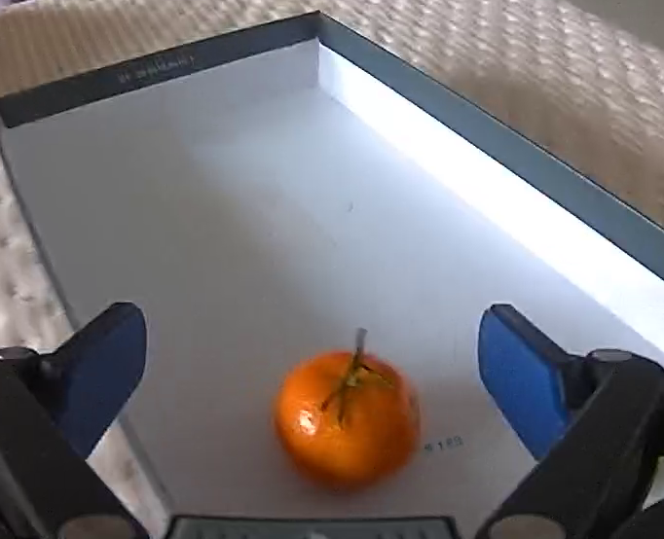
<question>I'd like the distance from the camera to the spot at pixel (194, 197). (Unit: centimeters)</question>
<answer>The camera is 30.0cm from the spot at pixel (194, 197).</answer>
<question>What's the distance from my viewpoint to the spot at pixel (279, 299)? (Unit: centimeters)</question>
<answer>I'd estimate 25.8cm.</answer>
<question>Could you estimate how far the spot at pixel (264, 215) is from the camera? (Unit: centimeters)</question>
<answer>29.3cm or so.</answer>
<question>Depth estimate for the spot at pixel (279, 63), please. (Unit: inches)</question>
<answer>About 14.0in from the camera.</answer>
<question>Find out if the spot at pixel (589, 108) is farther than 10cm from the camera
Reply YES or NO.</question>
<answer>YES</answer>
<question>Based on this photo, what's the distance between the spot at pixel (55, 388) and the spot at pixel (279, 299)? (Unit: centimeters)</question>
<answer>The distance is about 15.6cm.</answer>
